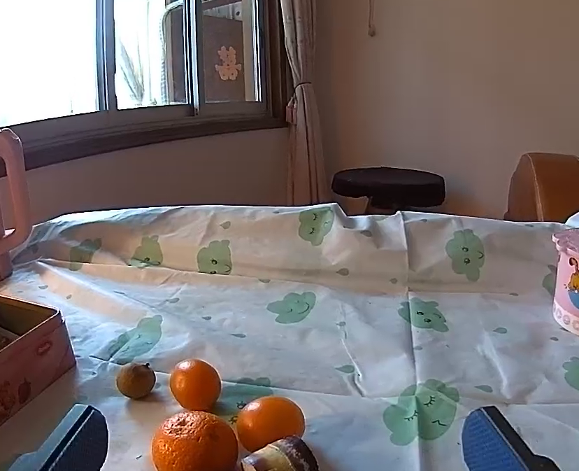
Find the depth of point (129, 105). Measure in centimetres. 167.7 centimetres, roughly.
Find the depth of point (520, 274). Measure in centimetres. 42.5 centimetres, roughly.
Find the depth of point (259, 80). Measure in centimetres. 237.9 centimetres, roughly.
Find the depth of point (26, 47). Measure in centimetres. 120.3 centimetres, roughly.
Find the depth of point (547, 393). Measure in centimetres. 25.6 centimetres, roughly.
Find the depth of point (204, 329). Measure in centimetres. 35.9 centimetres, roughly.
